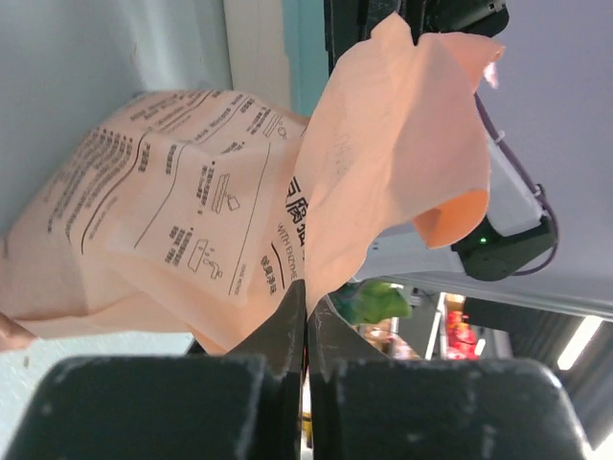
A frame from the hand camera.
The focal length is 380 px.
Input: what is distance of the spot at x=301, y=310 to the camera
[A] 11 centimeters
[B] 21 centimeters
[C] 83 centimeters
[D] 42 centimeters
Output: A
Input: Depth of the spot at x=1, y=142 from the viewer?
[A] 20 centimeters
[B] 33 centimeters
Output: A
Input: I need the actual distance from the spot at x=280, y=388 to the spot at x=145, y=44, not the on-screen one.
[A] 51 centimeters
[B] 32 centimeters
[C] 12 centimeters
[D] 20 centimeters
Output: B
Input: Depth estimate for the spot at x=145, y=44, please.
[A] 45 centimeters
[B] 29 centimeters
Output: B
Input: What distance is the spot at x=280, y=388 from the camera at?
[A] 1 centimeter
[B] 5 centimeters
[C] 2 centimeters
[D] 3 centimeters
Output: B
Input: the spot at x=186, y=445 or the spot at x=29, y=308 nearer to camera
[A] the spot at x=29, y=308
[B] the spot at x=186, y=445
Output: B
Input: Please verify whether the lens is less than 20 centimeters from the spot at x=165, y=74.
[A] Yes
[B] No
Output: B
